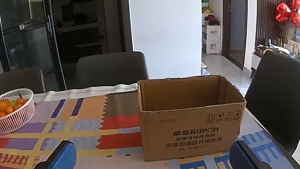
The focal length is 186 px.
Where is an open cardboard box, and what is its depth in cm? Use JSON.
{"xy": [190, 125], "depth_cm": 38.0}
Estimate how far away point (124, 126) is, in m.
0.563
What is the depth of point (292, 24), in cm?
202.1
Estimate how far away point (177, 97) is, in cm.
51.4
